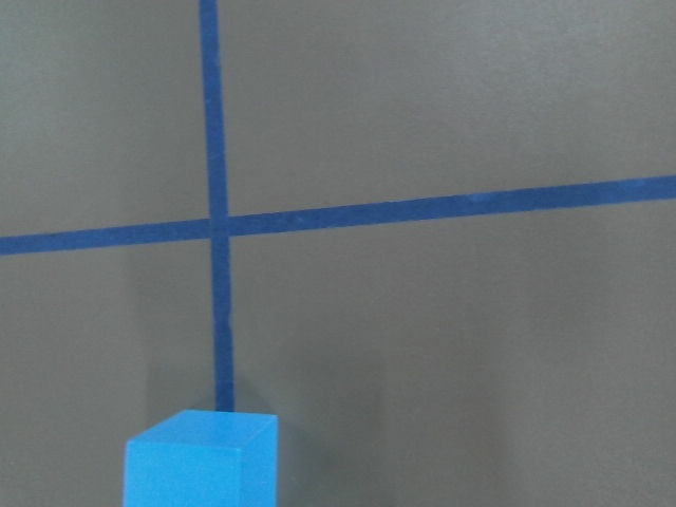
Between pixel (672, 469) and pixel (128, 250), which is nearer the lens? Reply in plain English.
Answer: The nearer one is pixel (672, 469).
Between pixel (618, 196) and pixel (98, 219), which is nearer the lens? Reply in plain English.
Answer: The nearer one is pixel (618, 196).
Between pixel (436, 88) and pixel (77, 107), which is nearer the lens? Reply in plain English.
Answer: The nearer one is pixel (436, 88).
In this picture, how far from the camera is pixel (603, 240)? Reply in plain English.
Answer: Looks like 8.3 inches.
